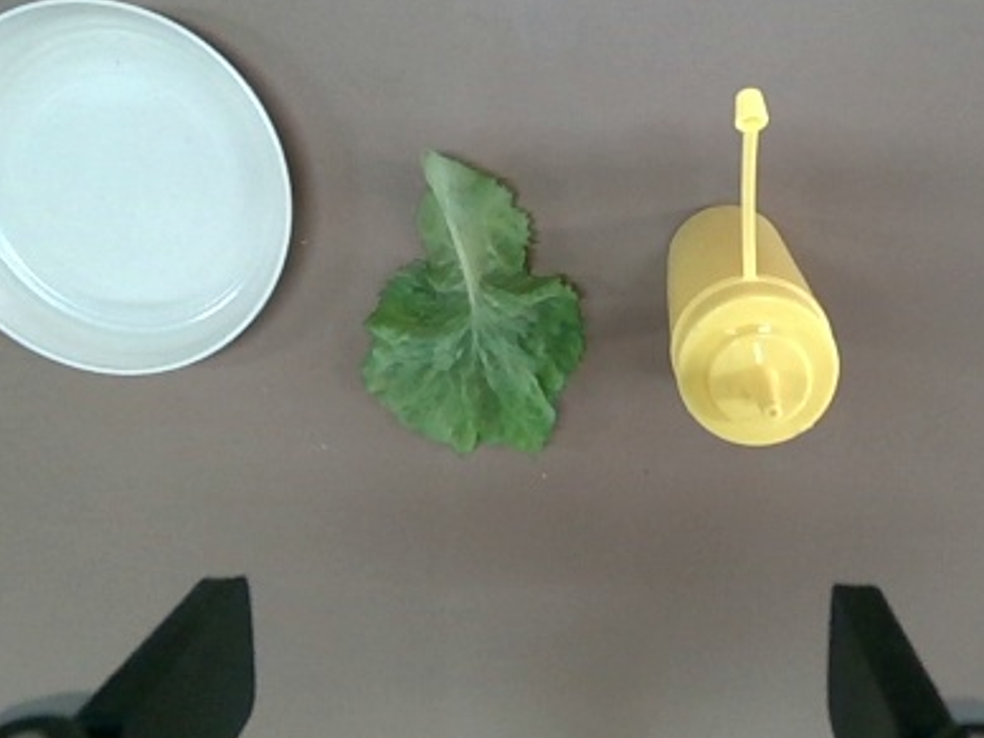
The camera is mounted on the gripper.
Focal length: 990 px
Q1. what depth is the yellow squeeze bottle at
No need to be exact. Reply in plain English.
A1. The camera is 36 centimetres from the yellow squeeze bottle.

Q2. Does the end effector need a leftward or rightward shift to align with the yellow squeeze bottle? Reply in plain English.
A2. Looks like right.

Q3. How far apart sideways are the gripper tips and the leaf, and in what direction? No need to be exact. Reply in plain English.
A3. 6 centimetres to the left.

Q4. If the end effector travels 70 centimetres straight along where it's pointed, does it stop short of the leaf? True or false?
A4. false

